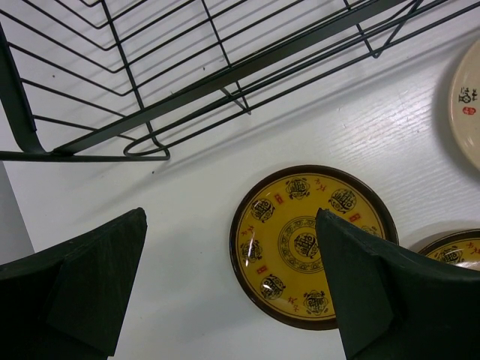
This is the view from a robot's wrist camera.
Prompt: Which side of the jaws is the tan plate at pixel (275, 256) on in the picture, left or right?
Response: right

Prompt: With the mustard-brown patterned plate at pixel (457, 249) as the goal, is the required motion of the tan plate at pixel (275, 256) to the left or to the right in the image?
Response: right

